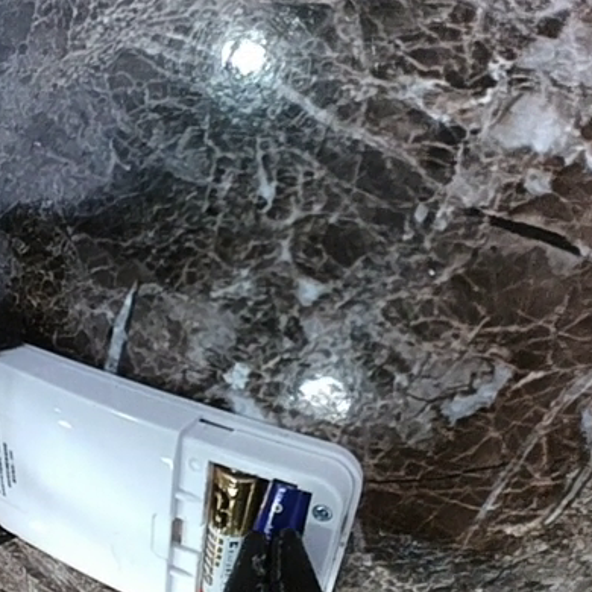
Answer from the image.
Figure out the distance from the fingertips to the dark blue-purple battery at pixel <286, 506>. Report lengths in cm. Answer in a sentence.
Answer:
Distance from the claw tips to the dark blue-purple battery at pixel <286, 506> is estimated at 1.0 cm.
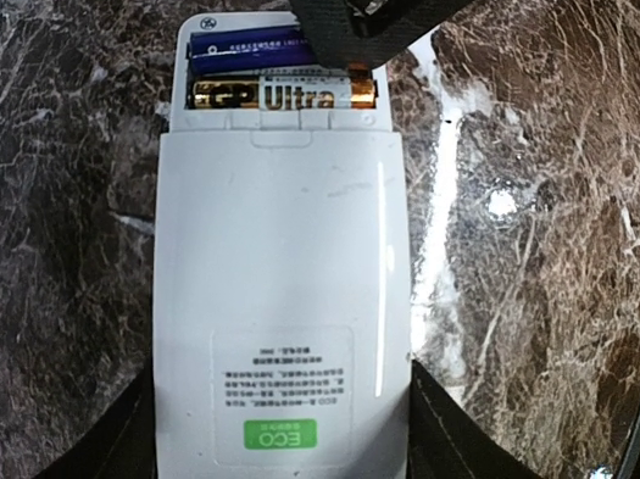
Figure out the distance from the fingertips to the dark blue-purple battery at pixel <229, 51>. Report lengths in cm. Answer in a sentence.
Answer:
Distance from the claw tips to the dark blue-purple battery at pixel <229, 51> is estimated at 8.8 cm.
